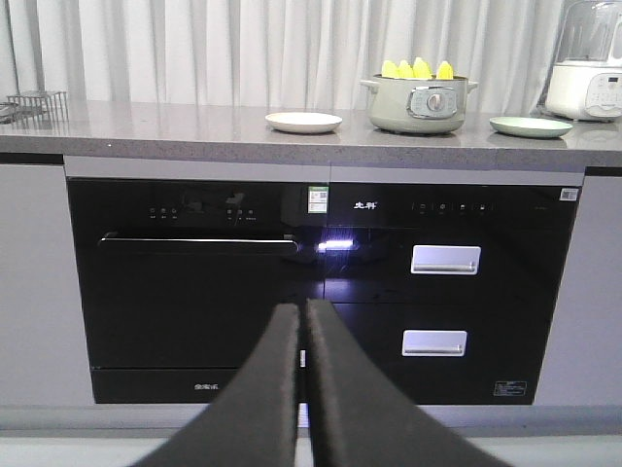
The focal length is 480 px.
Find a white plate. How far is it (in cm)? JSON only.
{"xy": [312, 125], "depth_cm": 113.2}
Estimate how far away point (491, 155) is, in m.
1.07
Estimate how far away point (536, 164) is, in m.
1.08
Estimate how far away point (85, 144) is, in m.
1.04
